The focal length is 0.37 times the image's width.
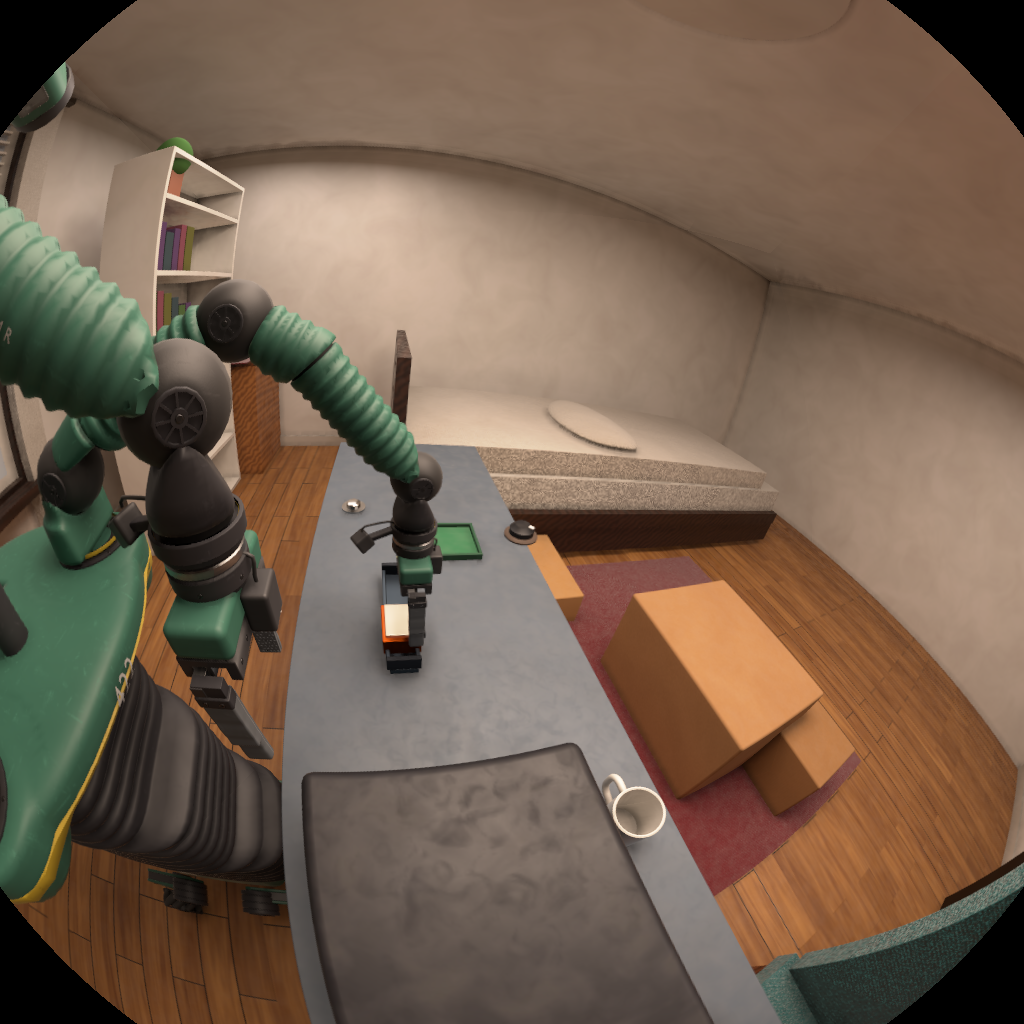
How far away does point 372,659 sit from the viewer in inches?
23.87

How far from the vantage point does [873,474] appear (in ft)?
8.082

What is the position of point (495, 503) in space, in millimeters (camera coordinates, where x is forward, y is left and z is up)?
(1171, 51, 26)

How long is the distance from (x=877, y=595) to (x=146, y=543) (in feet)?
14.813

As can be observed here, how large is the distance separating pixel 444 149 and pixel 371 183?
0.619 metres

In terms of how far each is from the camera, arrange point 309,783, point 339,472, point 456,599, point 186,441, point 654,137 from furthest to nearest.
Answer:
point 654,137, point 339,472, point 456,599, point 309,783, point 186,441

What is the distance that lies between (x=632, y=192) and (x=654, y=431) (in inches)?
82.31

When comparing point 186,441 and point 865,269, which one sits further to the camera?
point 865,269

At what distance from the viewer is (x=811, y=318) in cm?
290.0

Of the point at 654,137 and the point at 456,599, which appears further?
the point at 654,137

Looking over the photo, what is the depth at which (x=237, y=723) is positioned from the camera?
18.8 centimetres

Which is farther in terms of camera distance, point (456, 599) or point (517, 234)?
point (517, 234)

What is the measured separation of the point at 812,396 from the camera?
3078 millimetres

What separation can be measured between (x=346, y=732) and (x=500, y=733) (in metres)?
0.239

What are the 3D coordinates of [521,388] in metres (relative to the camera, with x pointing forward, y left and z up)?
(3.336, -0.086, 1.116)

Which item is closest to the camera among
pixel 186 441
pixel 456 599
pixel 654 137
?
pixel 186 441

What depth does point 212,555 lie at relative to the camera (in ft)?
0.560

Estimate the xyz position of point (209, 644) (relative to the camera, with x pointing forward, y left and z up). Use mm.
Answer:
(167, 179, -78)

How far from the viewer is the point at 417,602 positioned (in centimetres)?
53.3

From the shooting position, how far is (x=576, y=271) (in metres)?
2.865

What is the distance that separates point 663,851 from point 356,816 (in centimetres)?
43.5

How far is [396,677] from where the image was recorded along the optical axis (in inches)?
23.07

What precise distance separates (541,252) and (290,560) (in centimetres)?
296.9
